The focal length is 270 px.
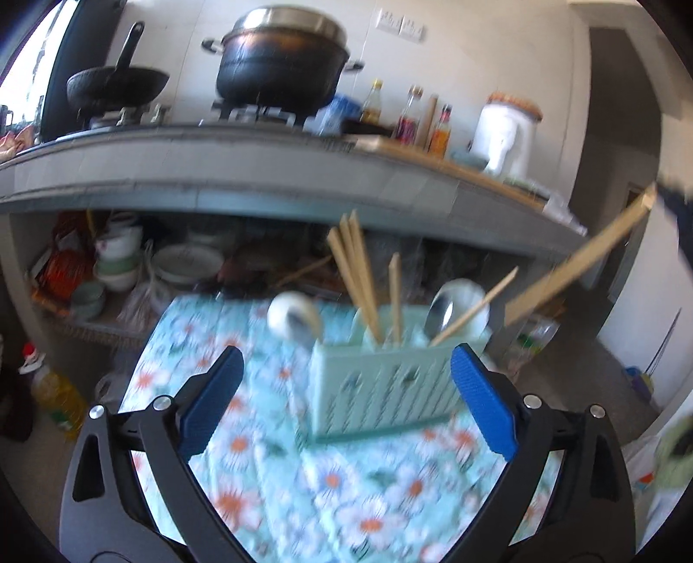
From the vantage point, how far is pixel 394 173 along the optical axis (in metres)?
0.329

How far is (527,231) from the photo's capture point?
0.439m

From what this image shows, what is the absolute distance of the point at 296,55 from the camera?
34.6 centimetres

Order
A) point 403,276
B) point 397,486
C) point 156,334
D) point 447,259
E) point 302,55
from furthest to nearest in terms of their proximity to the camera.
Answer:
point 447,259 → point 403,276 → point 302,55 → point 156,334 → point 397,486

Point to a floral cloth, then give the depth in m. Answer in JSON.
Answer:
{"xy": [302, 476], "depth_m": 0.207}

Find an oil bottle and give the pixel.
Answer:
[56,394]

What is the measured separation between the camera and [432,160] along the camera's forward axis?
36.3 centimetres

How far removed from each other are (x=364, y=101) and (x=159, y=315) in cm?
82.7

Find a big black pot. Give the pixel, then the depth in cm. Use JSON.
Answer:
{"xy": [282, 73], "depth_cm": 36.0}

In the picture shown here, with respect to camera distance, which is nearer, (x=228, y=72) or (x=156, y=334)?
(x=156, y=334)

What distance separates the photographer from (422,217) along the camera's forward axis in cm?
37.2

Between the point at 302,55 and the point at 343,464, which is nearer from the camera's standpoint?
the point at 343,464

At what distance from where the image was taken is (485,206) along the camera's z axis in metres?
0.387

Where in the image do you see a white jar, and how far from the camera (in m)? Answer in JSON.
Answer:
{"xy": [506, 134], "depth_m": 0.633}

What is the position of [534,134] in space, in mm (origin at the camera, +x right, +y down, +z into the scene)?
(649, -491, 659)

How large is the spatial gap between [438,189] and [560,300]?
1.124m

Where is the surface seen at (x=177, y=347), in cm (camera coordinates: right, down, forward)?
(-23.6, 9.9, 30.5)

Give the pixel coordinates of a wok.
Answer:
(116,87)

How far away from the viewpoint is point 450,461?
23.8 centimetres

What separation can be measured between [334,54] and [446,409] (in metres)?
0.624

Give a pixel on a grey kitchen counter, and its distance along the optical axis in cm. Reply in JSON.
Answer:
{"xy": [259, 182], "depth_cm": 29.4}

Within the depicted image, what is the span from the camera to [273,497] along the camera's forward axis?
179 millimetres

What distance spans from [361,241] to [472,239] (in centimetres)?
33.5
